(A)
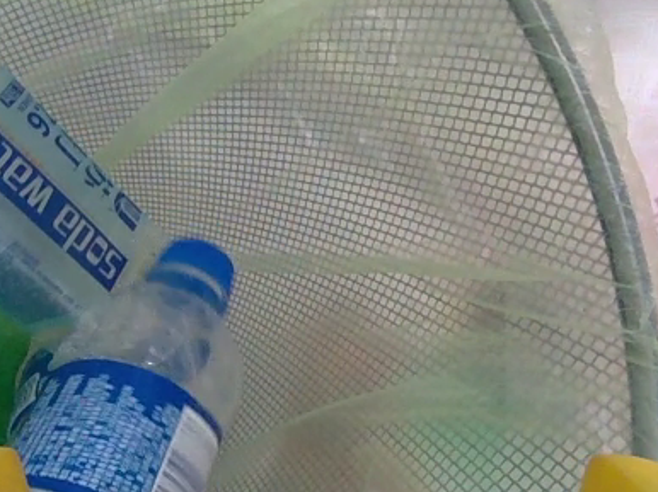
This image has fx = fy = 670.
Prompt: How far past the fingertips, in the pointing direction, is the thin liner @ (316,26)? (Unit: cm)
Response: 14.1 centimeters

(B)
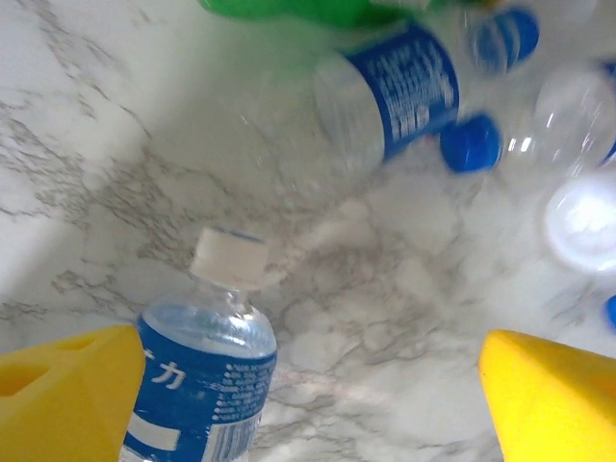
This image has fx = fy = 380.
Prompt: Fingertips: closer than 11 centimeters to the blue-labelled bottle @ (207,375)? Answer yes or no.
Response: Yes

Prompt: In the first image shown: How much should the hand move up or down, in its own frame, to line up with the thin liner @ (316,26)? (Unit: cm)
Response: 4.0 centimeters up

